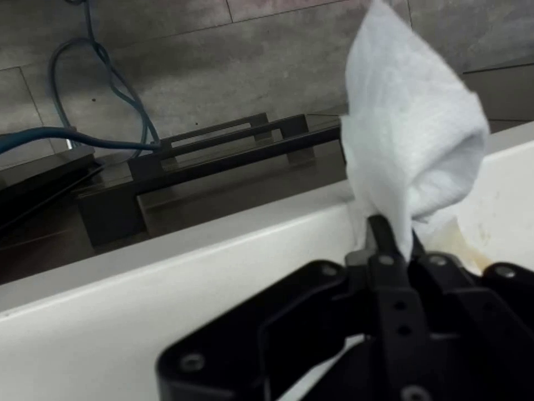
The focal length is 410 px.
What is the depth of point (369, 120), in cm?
14.6
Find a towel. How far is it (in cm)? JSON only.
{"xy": [403, 111], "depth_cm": 14.2}
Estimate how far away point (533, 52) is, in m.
1.197
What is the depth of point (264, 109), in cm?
102.4
